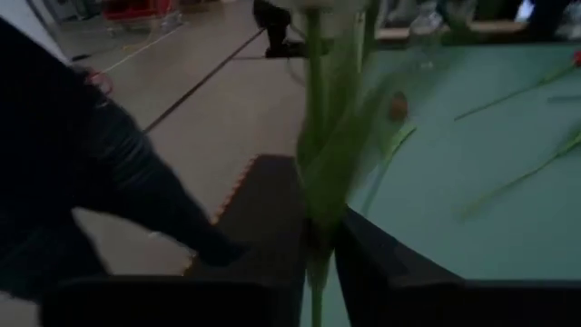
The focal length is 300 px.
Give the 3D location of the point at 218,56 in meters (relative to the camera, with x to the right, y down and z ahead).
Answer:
(-0.828, -1.201, 3.261)

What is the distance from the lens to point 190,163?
6.397 feet

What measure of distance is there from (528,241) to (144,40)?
16.059 ft

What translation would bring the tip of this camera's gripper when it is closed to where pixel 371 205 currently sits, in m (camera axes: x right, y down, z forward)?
(0.093, 0.035, 0.279)

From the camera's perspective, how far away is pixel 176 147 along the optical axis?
210.5cm

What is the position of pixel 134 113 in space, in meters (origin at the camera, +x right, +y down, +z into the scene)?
(-1.402, -0.462, 2.600)

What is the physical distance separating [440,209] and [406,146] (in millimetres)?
126

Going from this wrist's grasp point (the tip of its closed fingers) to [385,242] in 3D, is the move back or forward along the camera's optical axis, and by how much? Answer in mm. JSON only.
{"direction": "back", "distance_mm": 35}

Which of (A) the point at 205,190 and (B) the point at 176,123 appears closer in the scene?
(A) the point at 205,190

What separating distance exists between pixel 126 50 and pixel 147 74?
1.177m

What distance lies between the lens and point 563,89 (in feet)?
1.629

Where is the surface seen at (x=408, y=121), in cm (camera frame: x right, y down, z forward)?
(19.7, -7.5, 50.5)

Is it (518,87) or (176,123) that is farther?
(176,123)

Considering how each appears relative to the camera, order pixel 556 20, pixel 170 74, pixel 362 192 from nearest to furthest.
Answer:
1. pixel 362 192
2. pixel 556 20
3. pixel 170 74

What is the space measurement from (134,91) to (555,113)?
10.694 ft

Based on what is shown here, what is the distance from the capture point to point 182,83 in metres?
2.909

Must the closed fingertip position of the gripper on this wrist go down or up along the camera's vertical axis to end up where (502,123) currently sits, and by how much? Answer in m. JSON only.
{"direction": "up", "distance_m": 0.085}

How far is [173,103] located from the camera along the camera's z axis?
2.626m

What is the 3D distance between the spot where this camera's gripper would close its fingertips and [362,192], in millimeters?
310

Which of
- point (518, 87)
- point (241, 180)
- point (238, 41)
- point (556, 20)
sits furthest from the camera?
point (238, 41)

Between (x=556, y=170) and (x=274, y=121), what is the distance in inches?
73.10

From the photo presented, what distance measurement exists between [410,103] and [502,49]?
0.280 m

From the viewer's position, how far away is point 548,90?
0.501 meters

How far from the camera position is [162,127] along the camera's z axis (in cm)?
234.4

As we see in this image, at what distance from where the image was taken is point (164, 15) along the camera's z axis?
4425mm

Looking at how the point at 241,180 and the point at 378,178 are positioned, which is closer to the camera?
the point at 378,178

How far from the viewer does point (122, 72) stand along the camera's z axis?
11.215ft
